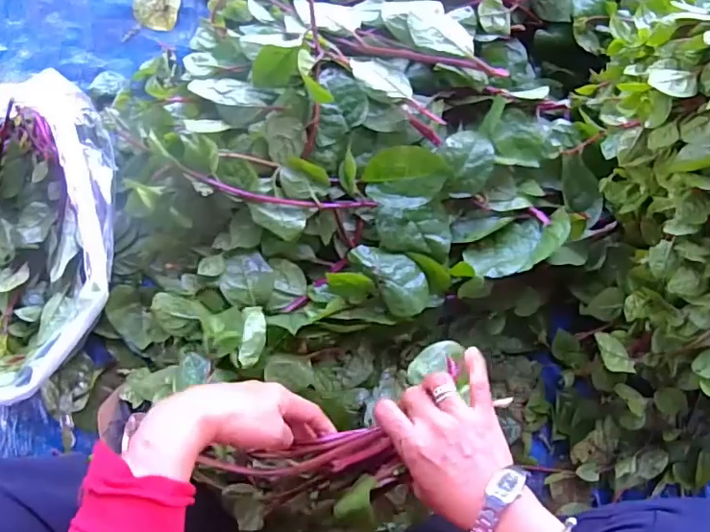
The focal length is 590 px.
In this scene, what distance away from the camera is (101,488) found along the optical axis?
1.115ft

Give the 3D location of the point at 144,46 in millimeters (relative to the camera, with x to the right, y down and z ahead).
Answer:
(-285, -305, 734)

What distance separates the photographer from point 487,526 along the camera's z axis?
366 mm

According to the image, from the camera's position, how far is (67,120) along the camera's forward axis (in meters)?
0.61

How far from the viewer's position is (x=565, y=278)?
0.70m

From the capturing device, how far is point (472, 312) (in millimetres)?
713

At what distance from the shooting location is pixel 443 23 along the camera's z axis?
646mm

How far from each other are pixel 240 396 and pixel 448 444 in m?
0.16

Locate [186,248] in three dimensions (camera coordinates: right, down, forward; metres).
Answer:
(-0.193, -0.022, 0.662)

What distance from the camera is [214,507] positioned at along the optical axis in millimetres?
596

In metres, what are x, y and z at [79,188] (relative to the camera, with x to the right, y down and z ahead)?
(-0.286, -0.086, 0.569)

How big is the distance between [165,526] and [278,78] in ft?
1.52

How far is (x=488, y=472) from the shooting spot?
0.39 metres

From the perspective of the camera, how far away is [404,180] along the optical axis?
0.62 metres
